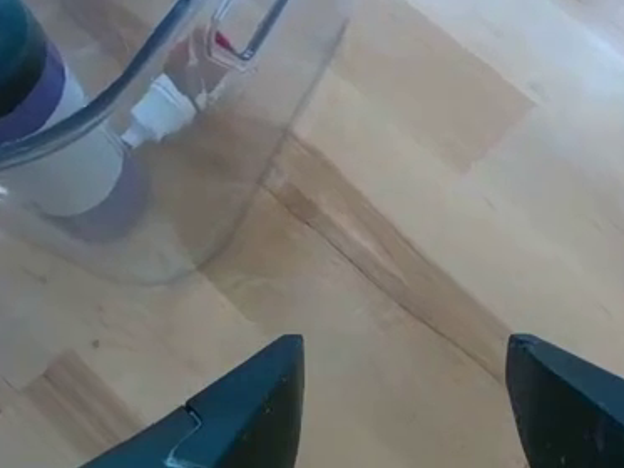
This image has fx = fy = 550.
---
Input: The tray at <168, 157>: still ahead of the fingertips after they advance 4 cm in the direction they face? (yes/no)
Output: yes
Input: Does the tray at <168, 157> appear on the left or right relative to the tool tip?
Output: left
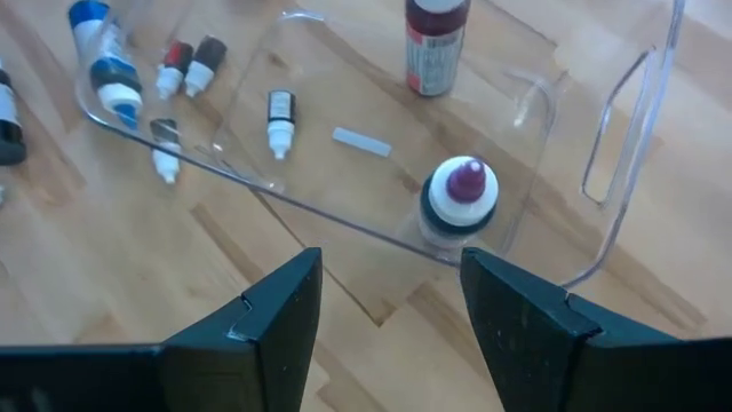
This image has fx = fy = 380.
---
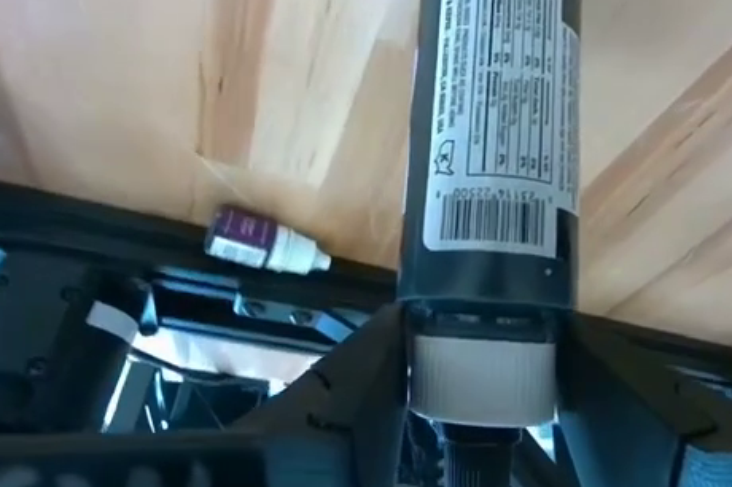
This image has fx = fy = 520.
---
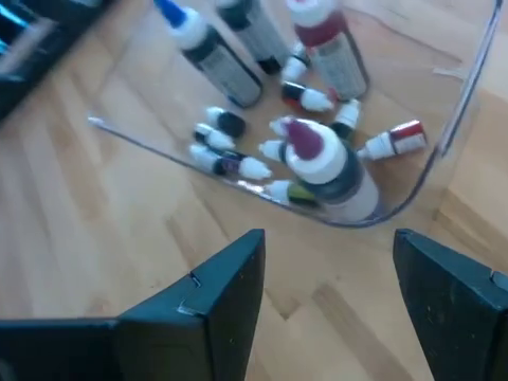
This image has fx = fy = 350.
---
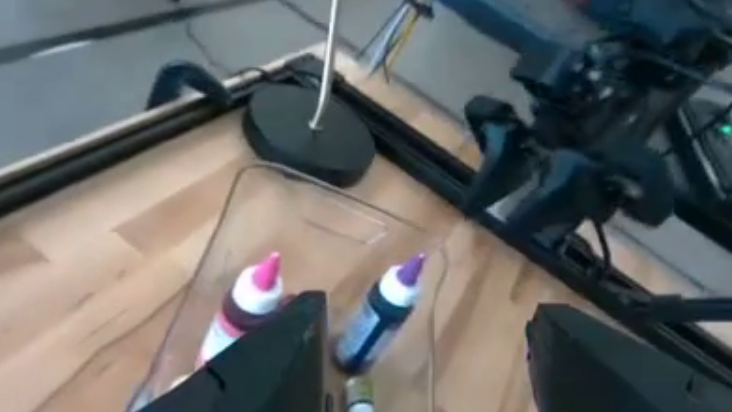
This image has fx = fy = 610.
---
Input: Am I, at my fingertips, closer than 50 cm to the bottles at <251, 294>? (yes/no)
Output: yes
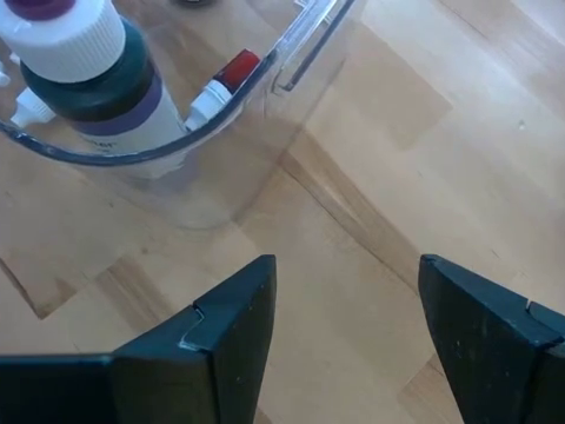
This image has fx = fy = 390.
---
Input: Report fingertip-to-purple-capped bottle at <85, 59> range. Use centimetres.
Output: approximately 9 cm
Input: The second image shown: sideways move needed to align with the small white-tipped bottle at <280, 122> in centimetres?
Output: left by 7 cm
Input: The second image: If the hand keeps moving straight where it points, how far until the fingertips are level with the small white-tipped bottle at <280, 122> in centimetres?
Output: approximately 17 cm
